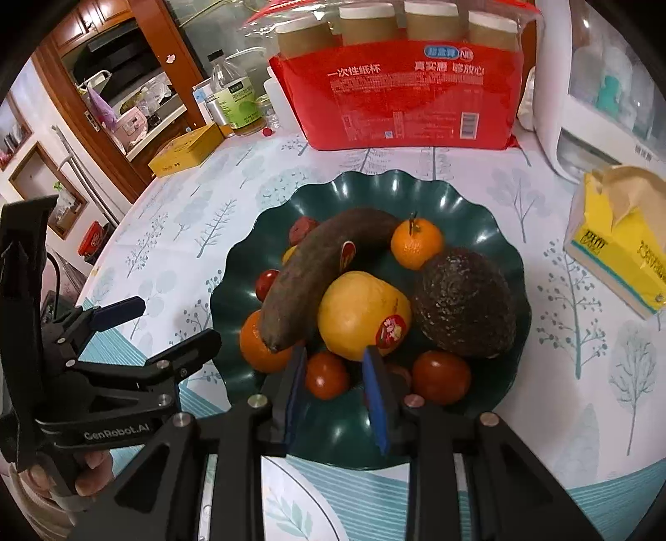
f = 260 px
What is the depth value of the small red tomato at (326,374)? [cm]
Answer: 14.7 centimeters.
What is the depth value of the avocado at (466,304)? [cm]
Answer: 11.7 centimeters.
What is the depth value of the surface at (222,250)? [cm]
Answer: 26.2 centimeters.
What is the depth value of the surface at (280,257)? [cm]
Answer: 22.2 centimeters.
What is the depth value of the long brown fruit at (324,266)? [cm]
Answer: 14.6 centimeters.
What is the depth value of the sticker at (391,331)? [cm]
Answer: 13.1 centimeters.
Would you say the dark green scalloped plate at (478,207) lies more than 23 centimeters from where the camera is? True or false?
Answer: False.
